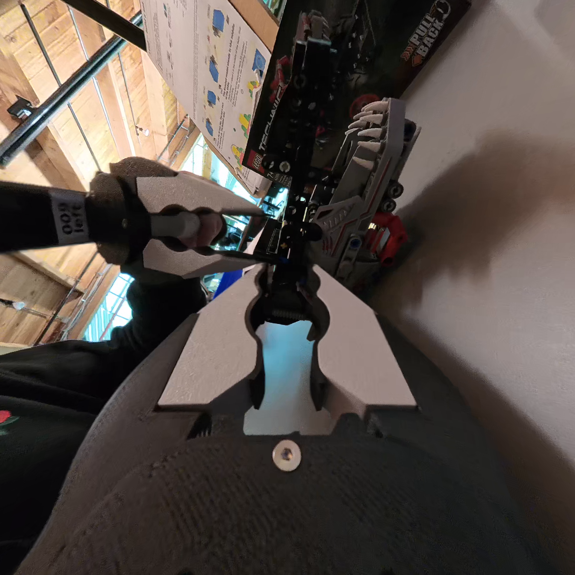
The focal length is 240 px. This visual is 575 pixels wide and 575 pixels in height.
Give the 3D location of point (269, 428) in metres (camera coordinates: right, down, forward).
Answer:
(-0.019, 0.142, 0.242)

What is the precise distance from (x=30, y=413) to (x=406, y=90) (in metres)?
0.49

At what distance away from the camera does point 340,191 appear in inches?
5.26

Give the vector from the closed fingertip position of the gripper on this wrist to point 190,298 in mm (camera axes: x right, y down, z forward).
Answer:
(-131, 29, 175)

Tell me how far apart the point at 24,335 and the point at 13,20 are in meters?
4.17

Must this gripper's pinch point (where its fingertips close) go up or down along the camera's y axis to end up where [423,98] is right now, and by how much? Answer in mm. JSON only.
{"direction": "up", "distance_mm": 151}

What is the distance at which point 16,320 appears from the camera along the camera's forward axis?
3.77m

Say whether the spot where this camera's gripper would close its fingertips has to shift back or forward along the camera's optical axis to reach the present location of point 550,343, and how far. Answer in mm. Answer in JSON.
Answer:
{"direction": "back", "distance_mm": 79}

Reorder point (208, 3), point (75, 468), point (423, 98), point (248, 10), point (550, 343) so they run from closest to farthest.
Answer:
1. point (75, 468)
2. point (550, 343)
3. point (423, 98)
4. point (248, 10)
5. point (208, 3)

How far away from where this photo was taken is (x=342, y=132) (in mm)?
305

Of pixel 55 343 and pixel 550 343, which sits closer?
pixel 550 343

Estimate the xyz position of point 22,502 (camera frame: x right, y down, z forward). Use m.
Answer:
(-0.187, 0.152, 0.170)

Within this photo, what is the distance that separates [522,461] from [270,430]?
0.687 feet

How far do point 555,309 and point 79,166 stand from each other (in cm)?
527.0

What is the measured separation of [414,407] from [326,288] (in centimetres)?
5.7

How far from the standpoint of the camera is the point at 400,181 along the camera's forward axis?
192 mm

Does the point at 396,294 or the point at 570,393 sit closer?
the point at 570,393

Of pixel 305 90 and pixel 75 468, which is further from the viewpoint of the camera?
pixel 305 90

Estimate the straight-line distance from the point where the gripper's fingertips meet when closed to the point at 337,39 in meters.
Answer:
0.24

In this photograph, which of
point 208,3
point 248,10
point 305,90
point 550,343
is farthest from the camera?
point 208,3

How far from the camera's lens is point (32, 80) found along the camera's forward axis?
102.94 inches

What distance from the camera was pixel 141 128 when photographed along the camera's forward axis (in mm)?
4748

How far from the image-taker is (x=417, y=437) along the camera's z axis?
5.6 cm

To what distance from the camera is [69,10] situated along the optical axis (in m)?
2.71

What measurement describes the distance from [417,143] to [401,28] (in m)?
0.12

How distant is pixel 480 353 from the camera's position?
91 millimetres

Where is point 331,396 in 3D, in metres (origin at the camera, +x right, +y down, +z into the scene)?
(0.013, 0.032, 0.070)
